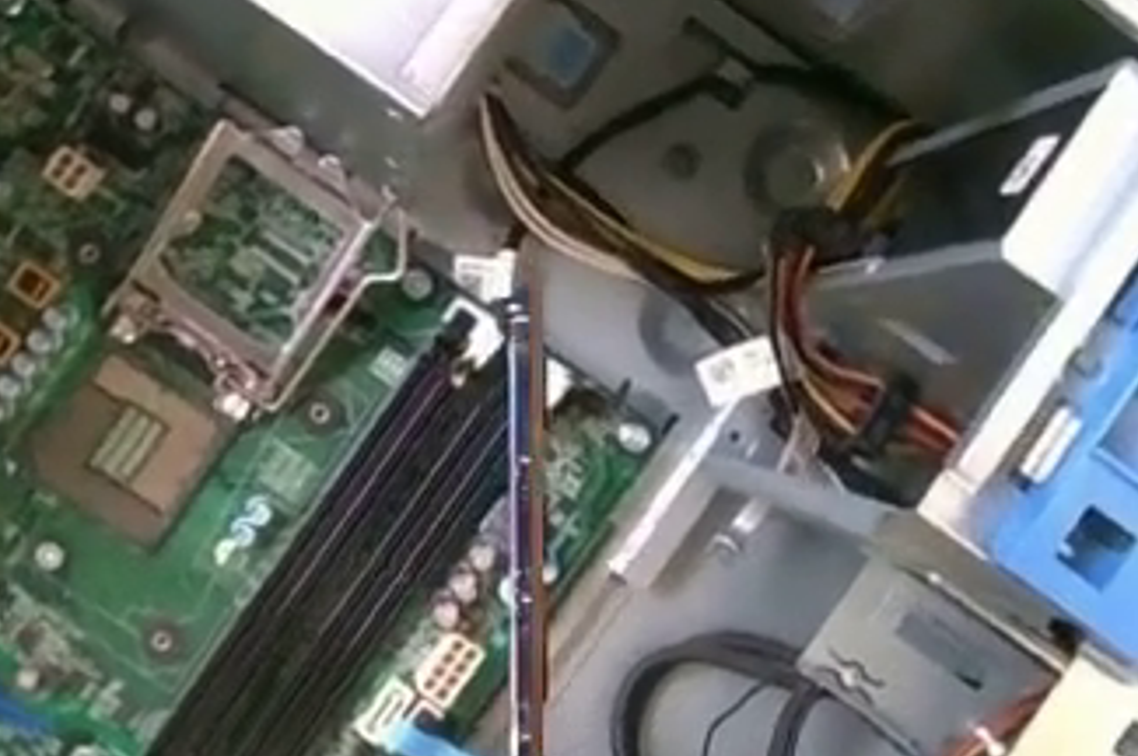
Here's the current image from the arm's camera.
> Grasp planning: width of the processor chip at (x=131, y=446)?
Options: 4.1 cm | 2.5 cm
4.1 cm
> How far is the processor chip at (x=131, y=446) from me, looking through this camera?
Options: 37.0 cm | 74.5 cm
37.0 cm
